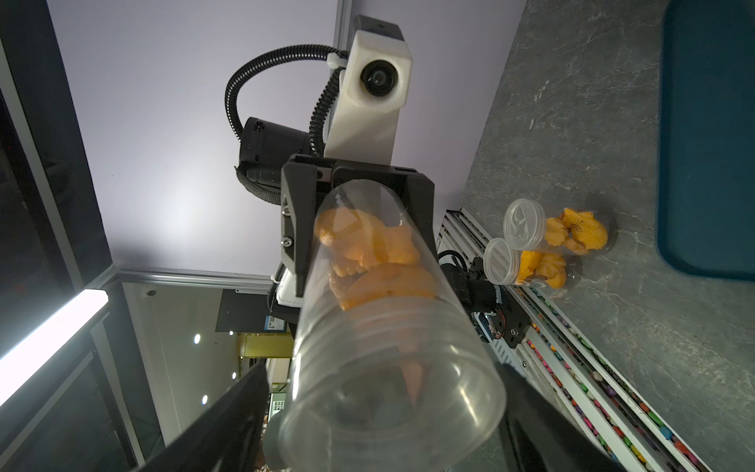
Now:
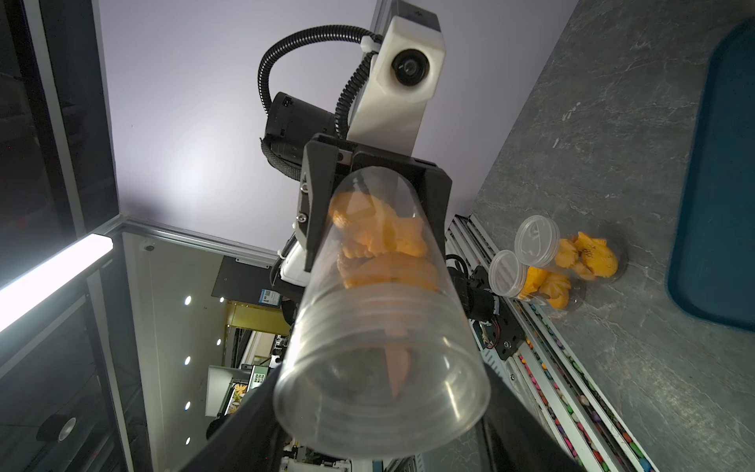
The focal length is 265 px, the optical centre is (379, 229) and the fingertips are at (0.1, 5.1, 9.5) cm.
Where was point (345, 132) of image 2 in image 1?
[321, 149]
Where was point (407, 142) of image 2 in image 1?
[385, 150]
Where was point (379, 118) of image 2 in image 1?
[354, 131]
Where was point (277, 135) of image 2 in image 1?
[251, 161]
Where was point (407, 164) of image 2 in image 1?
[388, 173]
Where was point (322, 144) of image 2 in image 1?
[300, 165]
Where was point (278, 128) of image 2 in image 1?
[252, 154]
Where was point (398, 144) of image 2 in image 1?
[376, 154]
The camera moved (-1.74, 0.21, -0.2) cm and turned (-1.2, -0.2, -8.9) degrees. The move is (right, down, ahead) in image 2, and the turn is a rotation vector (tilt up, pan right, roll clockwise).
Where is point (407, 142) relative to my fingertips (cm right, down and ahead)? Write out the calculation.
Match in image 1: (385, 150)
Lens distortion: small
Corrected for the turn = (385, 150) rotated by (1.2, 0.2, 8.9) degrees = (399, 146)
Disparity in x = 399 - 407 = -8 px, too small to triangulate
Estimated depth ≈ 18.9 cm
Right of the camera ≈ 2.0 cm
Down from the camera ≈ -5.8 cm
From the fingertips = (right, down, depth) - fingertips = (2.0, -5.8, 18.9) - (0.1, 5.1, 9.5) = (1.9, -10.9, 9.4) cm
Would closing now pinch that exact spot? no
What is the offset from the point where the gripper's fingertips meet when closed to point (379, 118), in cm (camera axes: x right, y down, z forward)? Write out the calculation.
Match in image 1: (354, 131)
Lens distortion: small
Corrected for the turn = (354, 131) rotated by (1.2, 0.2, 8.9) degrees = (371, 122)
Disparity in x = 371 - 379 = -8 px, too small to triangulate
Estimated depth ≈ 17.7 cm
Right of the camera ≈ 0.0 cm
Down from the camera ≈ -6.9 cm
From the fingertips = (right, down, depth) - fingertips = (0.0, -6.9, 17.7) - (0.1, 5.1, 9.5) = (-0.1, -12.0, 8.2) cm
Would closing now pinch that exact spot? no
